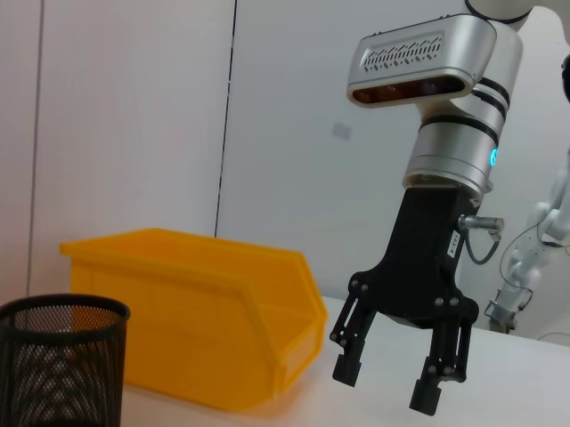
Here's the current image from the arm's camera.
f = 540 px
I want to know how far the spot at pixel (157,184) is from the spot at pixel (375,205). Report lengths in inches.
Answer:
13.1 in.
I want to know how far the spot at pixel (342,98) is from the spot at pixel (311,108). Report lengths in inches.
Answer:
2.1 in.
I want to know how far the spot at pixel (269,244) is from the spot at pixel (165,306). Report lengths in inches.
Answer:
18.0 in.
Is the spot at pixel (311,108) nearer to the camera than the spot at pixel (165,306), or the other way round?
Answer:
The spot at pixel (165,306).
Depth to the spot at pixel (269,244), please. Report lengths in inches.
Answer:
35.5 in.
What's the camera's distance to the spot at pixel (375,205) (inches)?
Answer:
33.1 in.
Which lies at a shorter distance from the camera: the spot at pixel (157,184) or the spot at pixel (317,258)?
Answer:
The spot at pixel (157,184).
Tell me the distance from the viewpoint to the spot at pixel (342,98). Report lengths in inches.
Answer:
33.2 in.
